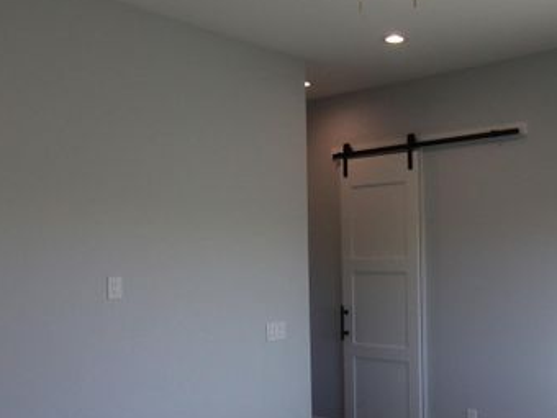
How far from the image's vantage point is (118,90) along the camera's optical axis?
12.9 feet

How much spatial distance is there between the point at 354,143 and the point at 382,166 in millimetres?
356

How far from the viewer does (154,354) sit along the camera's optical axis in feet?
12.9

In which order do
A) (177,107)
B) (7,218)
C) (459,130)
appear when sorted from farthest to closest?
(459,130), (177,107), (7,218)

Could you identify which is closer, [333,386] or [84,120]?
[84,120]

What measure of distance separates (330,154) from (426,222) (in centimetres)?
113

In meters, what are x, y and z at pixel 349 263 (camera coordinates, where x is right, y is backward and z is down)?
(0.59, -5.67, 0.44)

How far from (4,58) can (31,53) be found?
13cm

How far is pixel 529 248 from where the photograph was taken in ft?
14.8

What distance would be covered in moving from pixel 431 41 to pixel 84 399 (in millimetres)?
2827

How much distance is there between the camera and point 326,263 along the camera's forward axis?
233 inches

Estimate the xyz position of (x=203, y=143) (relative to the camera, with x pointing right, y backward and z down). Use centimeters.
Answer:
(-39, -427, -36)

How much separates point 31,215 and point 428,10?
88.3 inches

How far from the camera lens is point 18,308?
3.48 metres

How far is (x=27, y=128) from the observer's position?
3598 millimetres

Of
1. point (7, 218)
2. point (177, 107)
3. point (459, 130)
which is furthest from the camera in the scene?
point (459, 130)

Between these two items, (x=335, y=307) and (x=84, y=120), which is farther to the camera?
(x=335, y=307)

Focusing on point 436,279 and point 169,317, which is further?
point 436,279

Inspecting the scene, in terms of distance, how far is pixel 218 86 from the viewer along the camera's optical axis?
14.4 feet

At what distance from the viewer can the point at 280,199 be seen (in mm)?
4655

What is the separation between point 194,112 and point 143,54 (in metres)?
0.40

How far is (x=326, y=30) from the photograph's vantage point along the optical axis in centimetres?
427

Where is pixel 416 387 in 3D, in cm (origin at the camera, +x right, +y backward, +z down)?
(103, -512, 133)
